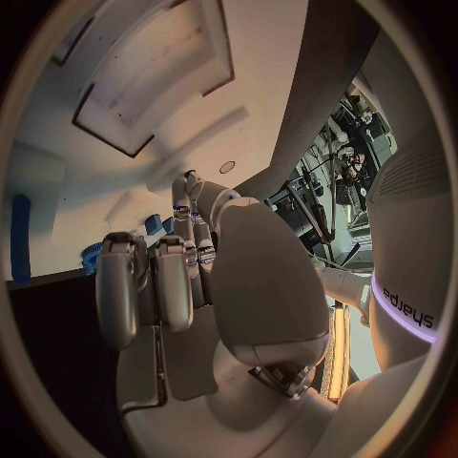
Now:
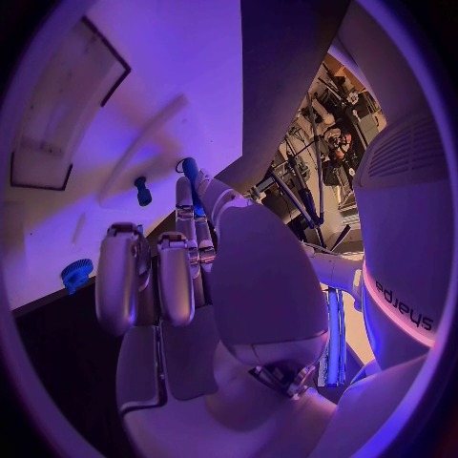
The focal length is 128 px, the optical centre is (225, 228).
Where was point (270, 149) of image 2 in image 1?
[290, 164]
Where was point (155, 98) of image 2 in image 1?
[225, 105]
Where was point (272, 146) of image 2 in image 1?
[293, 161]
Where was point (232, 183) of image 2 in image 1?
[251, 192]
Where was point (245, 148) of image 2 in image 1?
[273, 160]
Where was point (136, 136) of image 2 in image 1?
[201, 132]
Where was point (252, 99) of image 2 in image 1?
[288, 120]
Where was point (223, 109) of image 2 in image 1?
[267, 125]
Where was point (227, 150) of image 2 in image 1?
[259, 160]
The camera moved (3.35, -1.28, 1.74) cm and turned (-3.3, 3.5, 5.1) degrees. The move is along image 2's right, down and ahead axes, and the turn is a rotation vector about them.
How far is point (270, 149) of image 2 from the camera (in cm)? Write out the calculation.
Same point in image 1: (290, 164)
Lens distortion: too large to triangulate
Depth by eye ≈ 29.2 cm
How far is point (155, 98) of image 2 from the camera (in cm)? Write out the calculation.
Same point in image 1: (225, 105)
Lens distortion: too large to triangulate
Depth by eye ≈ 5.8 cm
